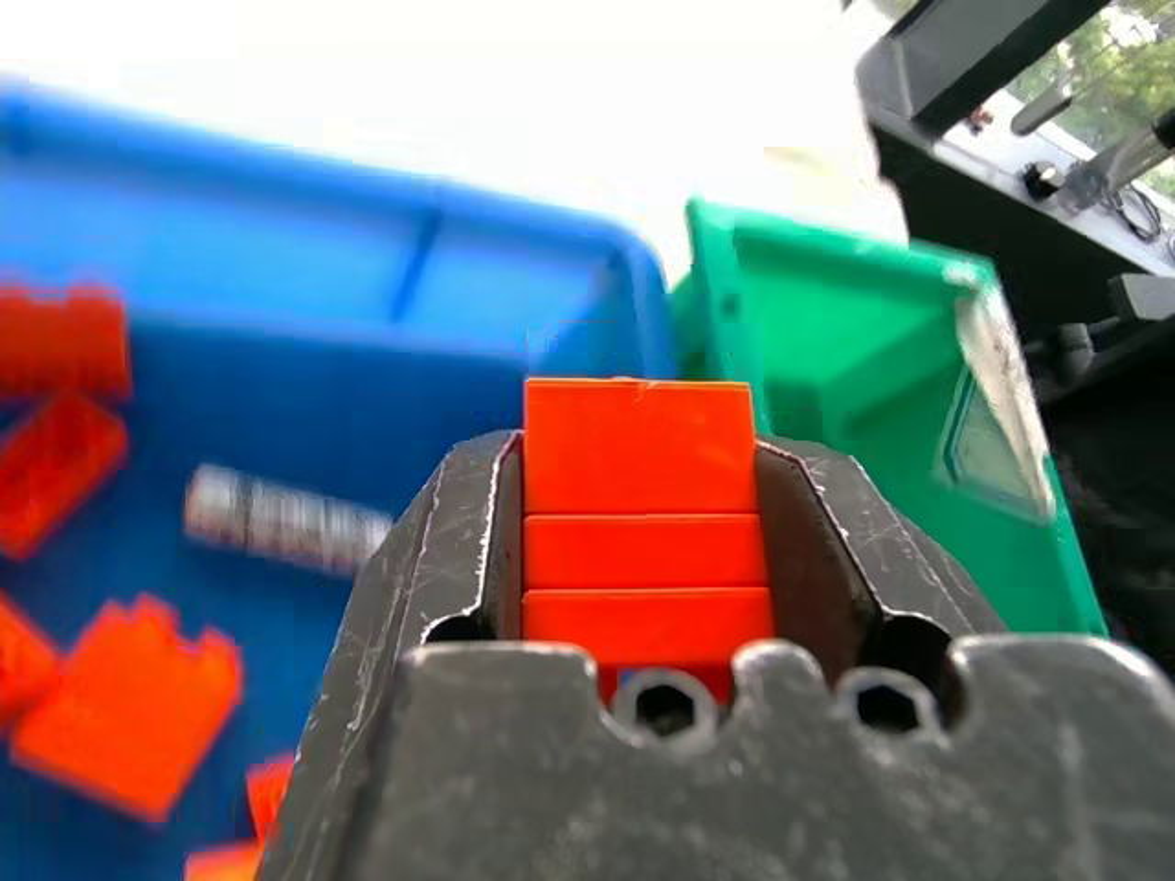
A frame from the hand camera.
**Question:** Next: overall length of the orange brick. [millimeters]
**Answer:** 29

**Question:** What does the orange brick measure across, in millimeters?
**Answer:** 17

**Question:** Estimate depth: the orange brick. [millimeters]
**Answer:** 91

